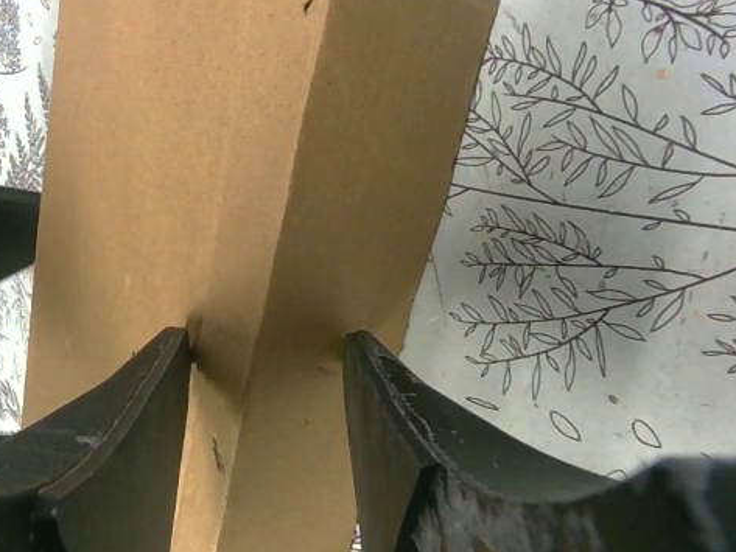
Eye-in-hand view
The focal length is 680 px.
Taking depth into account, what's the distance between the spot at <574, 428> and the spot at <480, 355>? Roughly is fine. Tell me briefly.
About 25 mm apart.
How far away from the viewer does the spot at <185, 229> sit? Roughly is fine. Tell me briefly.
Depth: 140 mm.
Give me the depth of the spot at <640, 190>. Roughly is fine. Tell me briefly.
134 mm or so.
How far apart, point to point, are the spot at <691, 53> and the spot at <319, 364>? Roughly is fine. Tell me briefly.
90 mm or so.
